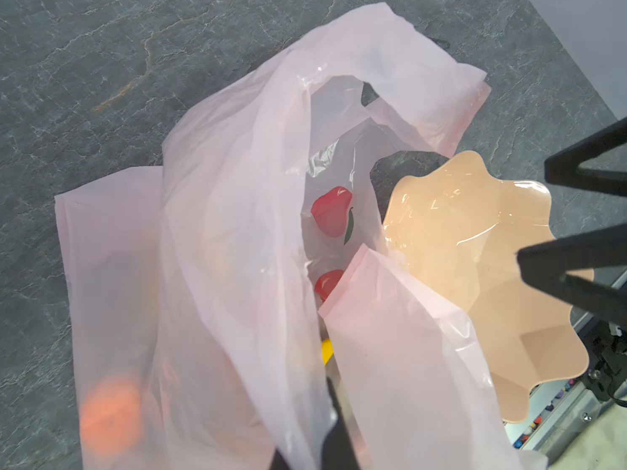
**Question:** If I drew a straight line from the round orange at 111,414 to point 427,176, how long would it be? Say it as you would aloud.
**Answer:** thirty-nine centimetres

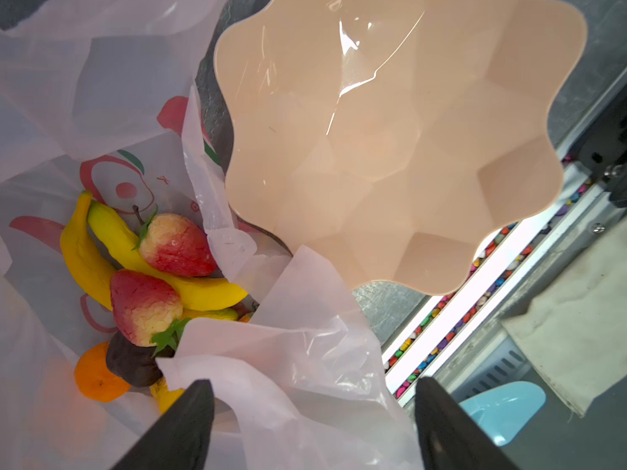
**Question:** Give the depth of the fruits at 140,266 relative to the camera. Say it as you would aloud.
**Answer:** twenty-seven centimetres

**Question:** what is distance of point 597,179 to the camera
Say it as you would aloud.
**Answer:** twenty-six centimetres

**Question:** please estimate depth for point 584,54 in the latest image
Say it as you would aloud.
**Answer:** twenty-four centimetres

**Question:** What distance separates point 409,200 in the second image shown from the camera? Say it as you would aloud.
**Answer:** twenty-six centimetres

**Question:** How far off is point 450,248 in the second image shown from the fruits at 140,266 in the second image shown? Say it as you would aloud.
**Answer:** twenty-eight centimetres

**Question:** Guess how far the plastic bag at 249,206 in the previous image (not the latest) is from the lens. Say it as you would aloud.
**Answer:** eight centimetres

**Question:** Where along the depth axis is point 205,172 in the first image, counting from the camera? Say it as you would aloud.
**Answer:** eight centimetres

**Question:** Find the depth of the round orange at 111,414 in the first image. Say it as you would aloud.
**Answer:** twenty-six centimetres

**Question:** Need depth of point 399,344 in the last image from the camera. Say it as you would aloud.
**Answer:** thirty-one centimetres

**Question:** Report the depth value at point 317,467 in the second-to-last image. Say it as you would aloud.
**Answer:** six centimetres

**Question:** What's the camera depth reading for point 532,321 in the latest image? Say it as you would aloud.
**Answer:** twenty-eight centimetres

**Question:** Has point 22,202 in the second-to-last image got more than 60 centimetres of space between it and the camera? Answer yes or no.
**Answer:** no

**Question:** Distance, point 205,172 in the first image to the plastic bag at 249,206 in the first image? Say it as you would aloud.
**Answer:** two centimetres

